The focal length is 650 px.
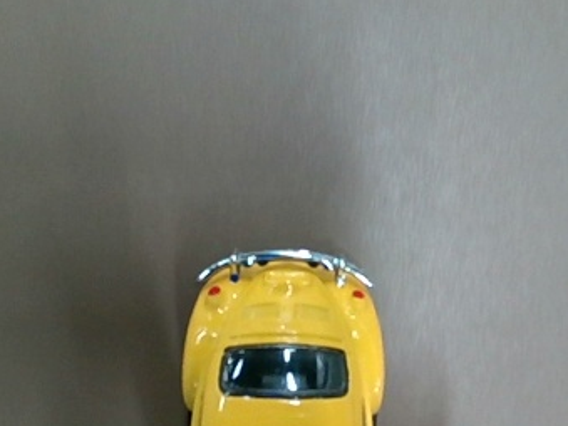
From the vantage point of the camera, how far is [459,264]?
0.517ft

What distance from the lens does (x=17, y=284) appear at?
0.158 metres

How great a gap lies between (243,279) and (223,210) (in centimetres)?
2.2

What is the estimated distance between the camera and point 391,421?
0.159 meters

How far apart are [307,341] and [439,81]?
7.1 centimetres

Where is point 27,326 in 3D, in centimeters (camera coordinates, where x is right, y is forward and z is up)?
(-6.2, 15.9, -2.8)

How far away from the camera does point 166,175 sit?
15.9 cm

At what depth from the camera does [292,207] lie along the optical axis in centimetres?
15.8

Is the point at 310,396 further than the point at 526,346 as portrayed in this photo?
No

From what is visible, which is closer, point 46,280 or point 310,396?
point 310,396

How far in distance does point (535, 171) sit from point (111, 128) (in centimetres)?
10.3

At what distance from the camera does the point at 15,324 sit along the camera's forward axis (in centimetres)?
15.9

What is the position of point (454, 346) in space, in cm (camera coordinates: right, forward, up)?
(4.3, 15.8, -3.3)

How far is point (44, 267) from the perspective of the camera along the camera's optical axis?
0.158m

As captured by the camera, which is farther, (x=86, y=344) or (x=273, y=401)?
(x=86, y=344)

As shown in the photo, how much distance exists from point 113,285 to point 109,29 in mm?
60

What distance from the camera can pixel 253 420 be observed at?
129mm

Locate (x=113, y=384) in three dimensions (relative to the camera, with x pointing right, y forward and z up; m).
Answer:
(-0.042, 0.159, -0.042)

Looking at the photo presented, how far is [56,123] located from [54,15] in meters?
0.025

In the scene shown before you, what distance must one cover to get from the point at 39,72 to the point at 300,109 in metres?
0.062

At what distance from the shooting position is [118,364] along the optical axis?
15.9 cm
